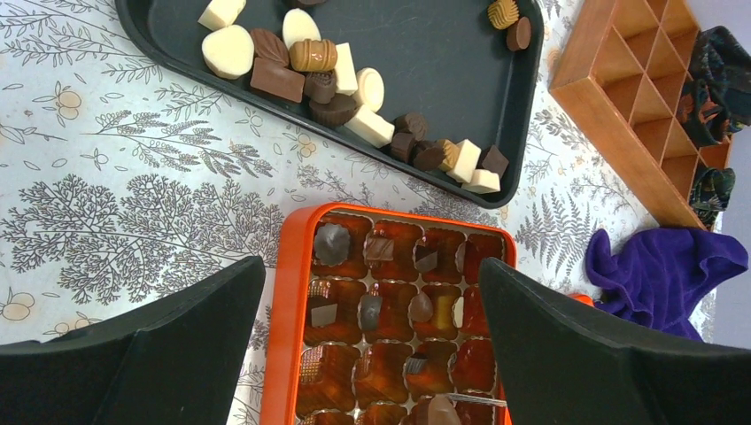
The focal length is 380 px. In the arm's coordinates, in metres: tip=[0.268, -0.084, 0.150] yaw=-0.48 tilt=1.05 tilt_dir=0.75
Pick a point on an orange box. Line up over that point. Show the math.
Orange box: pixel (298, 229)
Spot straight below the gripper: (292, 257)
Offset right in the picture ≈ 0.006 m
Offset up in the picture ≈ 0.018 m
Picture right, in the arm's axes = (cos(yaw), sin(yaw)) = (cos(-0.48), sin(-0.48)) = (0.887, -0.462)
Picture up, in the arm's axes = (-sin(yaw), cos(yaw)) = (0.462, 0.887)
Move = offset right × picture right + offset up × picture up = 0.006 × (0.887, -0.462) + 0.018 × (0.462, 0.887) = (0.014, 0.013) m
Target = tip + move = (0.268, -0.084) + (0.014, 0.013) = (0.282, -0.071) m
Distance to move = √(0.014² + 0.013²) = 0.019 m
Lined up before moving (within 0.02 m)? 0.019 < 0.02, so yes
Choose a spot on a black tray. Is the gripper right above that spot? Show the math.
Black tray: pixel (457, 80)
Spot straight below the gripper: (292, 257)
Offset right in the picture ≈ 0.173 m
Offset up in the picture ≈ 0.169 m
Picture right, in the arm's axes = (cos(yaw), sin(yaw)) = (cos(-0.48), sin(-0.48)) = (0.887, -0.462)
Picture up, in the arm's axes = (-sin(yaw), cos(yaw)) = (0.462, 0.887)
Move = offset right × picture right + offset up × picture up = 0.173 × (0.887, -0.462) + 0.169 × (0.462, 0.887) = (0.232, 0.070) m
Target = tip + move = (0.268, -0.084) + (0.232, 0.070) = (0.500, -0.014) m
Distance to move = √(0.232² + 0.070²) = 0.242 m
Lined up (within 0.02 m)? 0.242 ≥ 0.02, so no
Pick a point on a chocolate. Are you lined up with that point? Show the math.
Chocolate: pixel (274, 80)
Spot straight below the gripper: (292, 257)
Offset right in the picture ≈ -0.007 m
Offset up in the picture ≈ 0.120 m
Picture right, in the arm's axes = (cos(yaw), sin(yaw)) = (cos(-0.48), sin(-0.48)) = (0.887, -0.462)
Picture up, in the arm's axes = (-sin(yaw), cos(yaw)) = (0.462, 0.887)
Move = offset right × picture right + offset up × picture up = -0.007 × (0.887, -0.462) + 0.120 × (0.462, 0.887) = (0.049, 0.110) m
Target = tip + move = (0.268, -0.084) + (0.049, 0.110) = (0.317, 0.026) m
Distance to move = √(0.049² + 0.110²) = 0.120 m
Lined up (within 0.02 m)? 0.120 ≥ 0.02, so no
